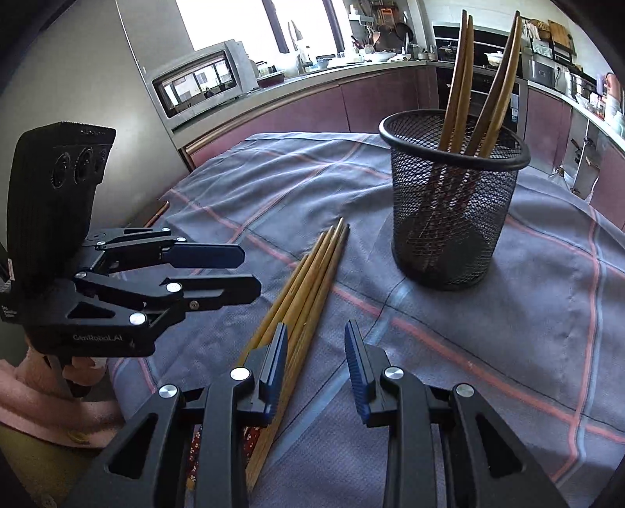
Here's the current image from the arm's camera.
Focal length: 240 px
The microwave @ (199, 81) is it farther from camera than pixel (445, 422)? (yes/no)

Yes.

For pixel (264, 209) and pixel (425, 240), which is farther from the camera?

pixel (264, 209)

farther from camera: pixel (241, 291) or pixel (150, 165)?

pixel (150, 165)

